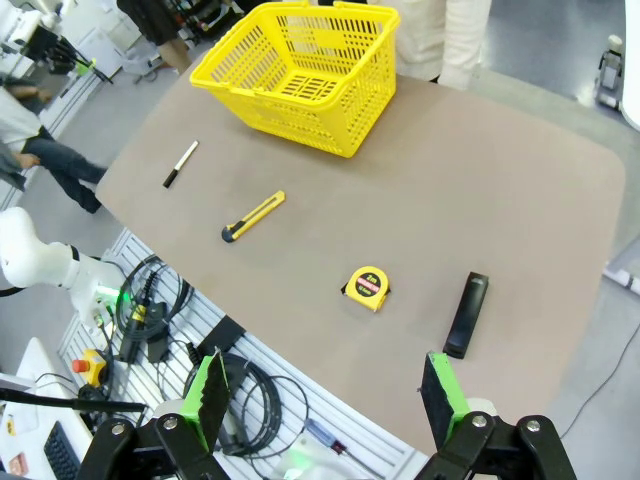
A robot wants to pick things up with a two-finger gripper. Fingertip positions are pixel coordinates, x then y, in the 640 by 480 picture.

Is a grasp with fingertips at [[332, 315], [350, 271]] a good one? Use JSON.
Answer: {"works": false, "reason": "slips"}

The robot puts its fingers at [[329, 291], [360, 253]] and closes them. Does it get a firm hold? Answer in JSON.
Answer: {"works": false, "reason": "misses"}

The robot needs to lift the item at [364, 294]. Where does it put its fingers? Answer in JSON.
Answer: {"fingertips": [[346, 307], [393, 272]]}

